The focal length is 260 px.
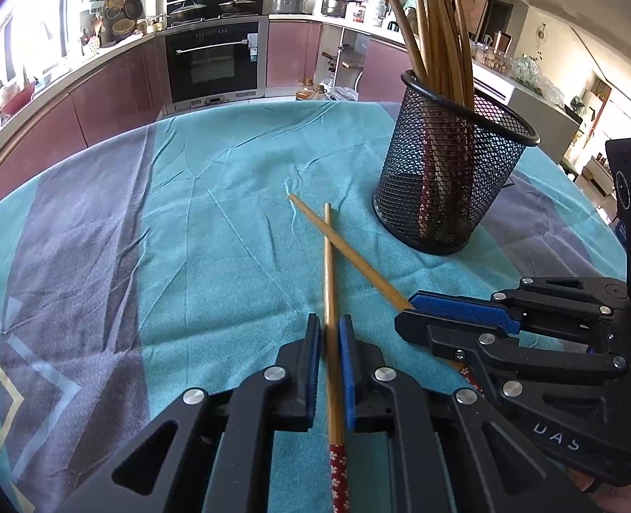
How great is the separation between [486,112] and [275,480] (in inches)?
9.51

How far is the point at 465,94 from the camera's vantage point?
5.06 inches

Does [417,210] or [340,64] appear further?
[340,64]

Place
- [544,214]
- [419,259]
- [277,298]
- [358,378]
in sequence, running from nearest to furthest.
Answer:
[358,378] < [277,298] < [419,259] < [544,214]

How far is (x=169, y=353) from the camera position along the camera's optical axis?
0.108 meters

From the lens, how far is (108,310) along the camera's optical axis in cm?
11.4

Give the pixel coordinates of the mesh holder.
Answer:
[449,168]

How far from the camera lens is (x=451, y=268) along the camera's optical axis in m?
0.154

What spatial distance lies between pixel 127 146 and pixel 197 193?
0.118 metres

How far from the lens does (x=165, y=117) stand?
5.453 ft

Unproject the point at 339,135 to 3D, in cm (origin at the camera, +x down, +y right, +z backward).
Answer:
(-11.4, 2.2, -23.1)

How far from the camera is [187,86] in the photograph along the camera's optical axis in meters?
1.603

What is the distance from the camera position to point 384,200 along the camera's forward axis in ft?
0.542

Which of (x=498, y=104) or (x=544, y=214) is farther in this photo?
(x=544, y=214)

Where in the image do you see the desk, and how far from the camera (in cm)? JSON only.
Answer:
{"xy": [223, 245], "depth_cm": 14.8}

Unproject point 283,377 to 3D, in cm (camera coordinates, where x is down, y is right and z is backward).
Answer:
(3.8, -1.0, -7.7)

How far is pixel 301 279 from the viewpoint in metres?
0.141
